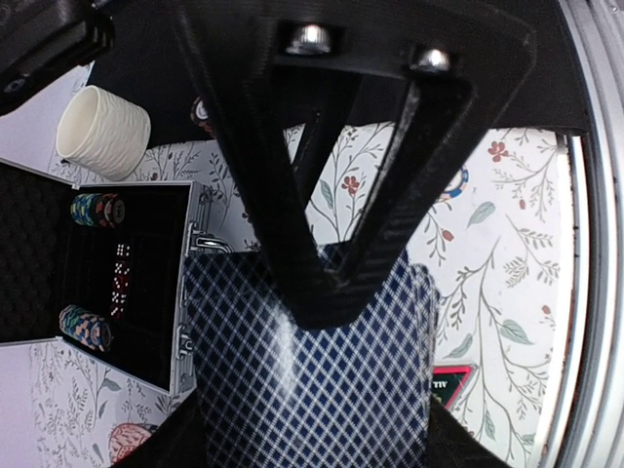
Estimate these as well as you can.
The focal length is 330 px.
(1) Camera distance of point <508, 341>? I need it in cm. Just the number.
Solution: 21.9
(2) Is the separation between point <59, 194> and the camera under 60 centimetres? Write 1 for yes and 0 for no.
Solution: 1
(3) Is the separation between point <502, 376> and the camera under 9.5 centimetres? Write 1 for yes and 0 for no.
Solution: 0
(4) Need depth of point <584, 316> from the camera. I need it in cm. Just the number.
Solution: 21.5
